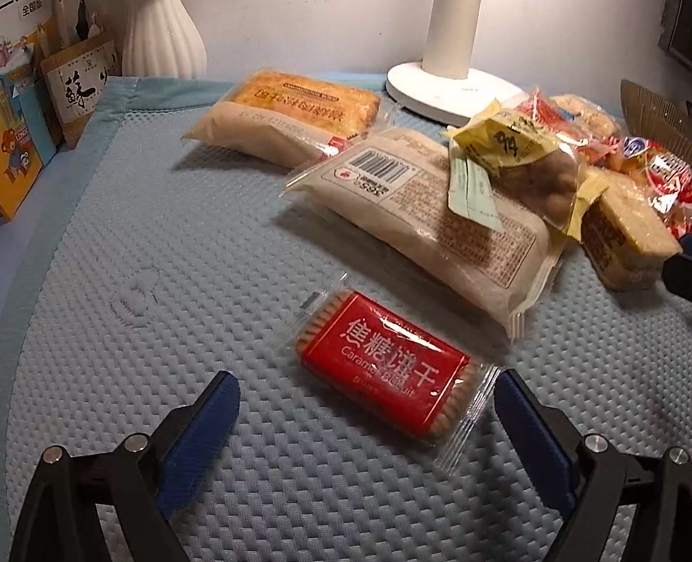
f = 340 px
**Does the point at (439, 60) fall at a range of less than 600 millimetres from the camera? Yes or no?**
yes

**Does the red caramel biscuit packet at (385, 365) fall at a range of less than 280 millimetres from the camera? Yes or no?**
yes

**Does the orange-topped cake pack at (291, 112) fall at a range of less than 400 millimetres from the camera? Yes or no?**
yes

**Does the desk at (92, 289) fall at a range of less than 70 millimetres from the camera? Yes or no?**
no

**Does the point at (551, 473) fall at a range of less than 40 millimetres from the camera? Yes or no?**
no

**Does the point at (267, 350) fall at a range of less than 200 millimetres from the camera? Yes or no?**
yes

